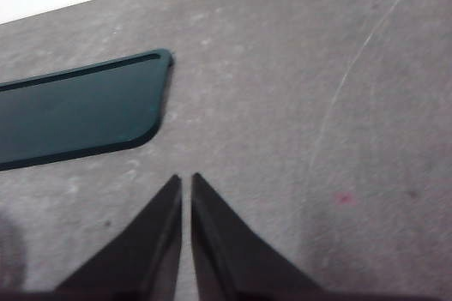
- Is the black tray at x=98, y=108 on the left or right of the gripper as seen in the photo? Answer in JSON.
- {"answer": "left"}
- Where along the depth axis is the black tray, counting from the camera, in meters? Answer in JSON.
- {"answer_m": 0.399}
